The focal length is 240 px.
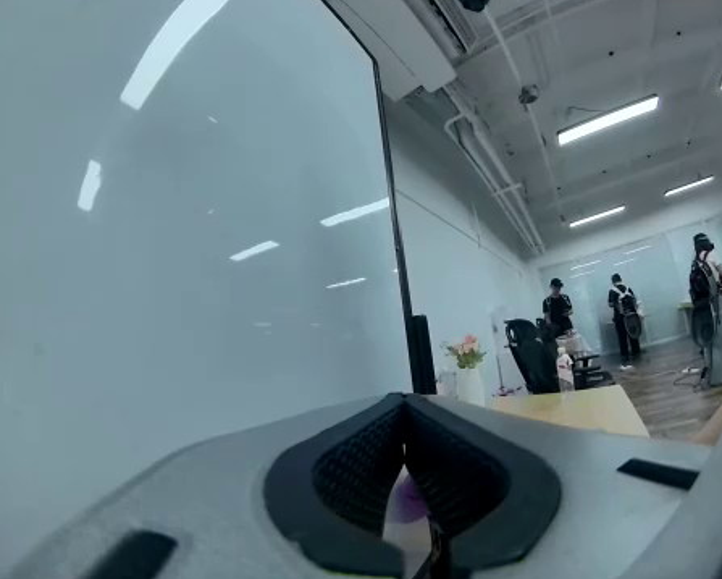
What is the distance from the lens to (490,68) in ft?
5.939

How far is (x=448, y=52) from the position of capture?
122.3 centimetres

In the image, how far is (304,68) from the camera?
24.8 centimetres

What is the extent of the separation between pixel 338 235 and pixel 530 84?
3480 mm

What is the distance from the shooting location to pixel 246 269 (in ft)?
0.577

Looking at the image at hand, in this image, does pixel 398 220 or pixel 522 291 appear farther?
pixel 522 291

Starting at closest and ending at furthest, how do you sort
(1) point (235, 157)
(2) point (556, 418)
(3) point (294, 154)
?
(1) point (235, 157), (3) point (294, 154), (2) point (556, 418)

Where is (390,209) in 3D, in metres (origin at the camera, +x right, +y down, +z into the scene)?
(0.039, -0.112, 0.327)

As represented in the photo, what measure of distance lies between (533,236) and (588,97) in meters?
2.693

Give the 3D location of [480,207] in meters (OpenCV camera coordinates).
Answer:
(1.703, -1.177, 3.122)

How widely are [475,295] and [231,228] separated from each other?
250.3 centimetres

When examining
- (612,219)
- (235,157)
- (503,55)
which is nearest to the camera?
(235,157)

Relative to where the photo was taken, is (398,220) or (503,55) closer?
(398,220)

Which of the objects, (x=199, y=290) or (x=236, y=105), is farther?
(x=236, y=105)

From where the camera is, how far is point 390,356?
0.864 feet

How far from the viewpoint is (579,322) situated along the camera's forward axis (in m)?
3.953

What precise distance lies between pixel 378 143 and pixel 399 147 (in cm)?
191.9

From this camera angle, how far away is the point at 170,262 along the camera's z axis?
142mm

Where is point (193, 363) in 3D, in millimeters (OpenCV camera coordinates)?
(-108, 47, 142)

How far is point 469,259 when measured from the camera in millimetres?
2408

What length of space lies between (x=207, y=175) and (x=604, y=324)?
20.089ft

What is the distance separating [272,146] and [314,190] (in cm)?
5.7

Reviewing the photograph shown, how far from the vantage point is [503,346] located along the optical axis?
2.529m
